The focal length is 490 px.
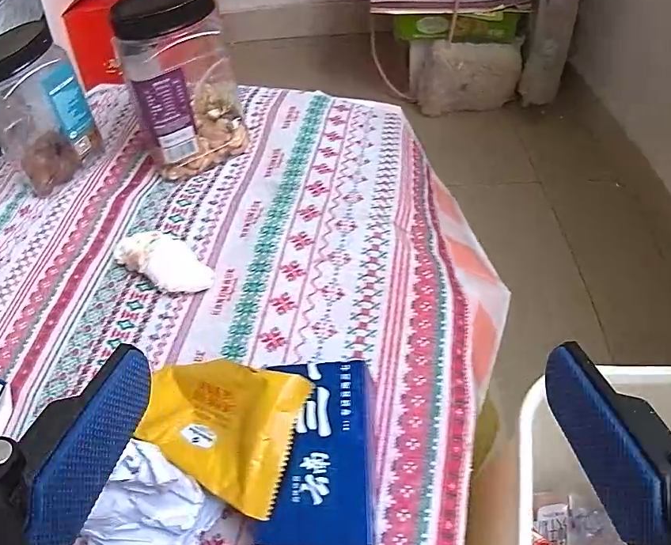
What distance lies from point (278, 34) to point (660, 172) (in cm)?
100.9

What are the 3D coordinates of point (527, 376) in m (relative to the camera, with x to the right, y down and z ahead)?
(0.241, 0.138, 0.578)

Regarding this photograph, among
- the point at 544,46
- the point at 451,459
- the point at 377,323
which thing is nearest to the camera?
the point at 451,459

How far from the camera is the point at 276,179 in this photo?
16.70 inches

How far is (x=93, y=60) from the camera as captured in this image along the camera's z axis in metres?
0.880

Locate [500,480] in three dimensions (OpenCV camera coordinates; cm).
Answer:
(10.0, 13.2, 27.1)

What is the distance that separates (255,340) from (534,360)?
0.415 m

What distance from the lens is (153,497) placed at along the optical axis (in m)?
0.213

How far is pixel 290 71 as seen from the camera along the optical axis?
1089mm

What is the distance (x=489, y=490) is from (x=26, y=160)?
505 mm

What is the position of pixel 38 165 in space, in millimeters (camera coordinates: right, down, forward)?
(-308, -101, 427)

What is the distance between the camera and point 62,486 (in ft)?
0.233

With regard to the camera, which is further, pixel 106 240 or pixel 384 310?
pixel 106 240

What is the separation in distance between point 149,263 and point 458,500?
0.271 metres

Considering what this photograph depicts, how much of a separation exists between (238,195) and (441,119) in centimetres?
63.8

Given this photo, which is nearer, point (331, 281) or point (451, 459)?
point (451, 459)

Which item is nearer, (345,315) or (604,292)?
(345,315)

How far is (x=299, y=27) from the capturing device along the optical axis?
1.191m

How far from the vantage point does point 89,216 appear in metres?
0.420

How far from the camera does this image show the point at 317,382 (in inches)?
10.37

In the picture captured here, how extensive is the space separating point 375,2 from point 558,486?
81.3 cm

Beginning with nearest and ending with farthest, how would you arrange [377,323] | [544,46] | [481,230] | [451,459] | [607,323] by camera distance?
[451,459] → [377,323] → [607,323] → [481,230] → [544,46]

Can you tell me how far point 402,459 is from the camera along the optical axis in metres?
0.271
